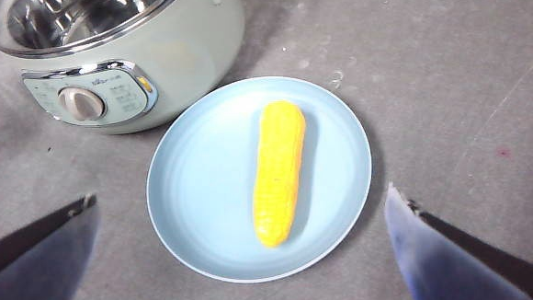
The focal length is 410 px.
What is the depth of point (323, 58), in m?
0.45
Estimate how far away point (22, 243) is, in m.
0.09
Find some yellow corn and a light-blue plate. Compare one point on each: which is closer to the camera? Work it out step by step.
Yellow corn: at (279, 171), depth ~ 33.7 cm
Light-blue plate: at (194, 181), depth ~ 39.2 cm
Compare the depths: 33.7 < 39.2
Answer: yellow corn
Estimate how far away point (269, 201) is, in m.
0.33
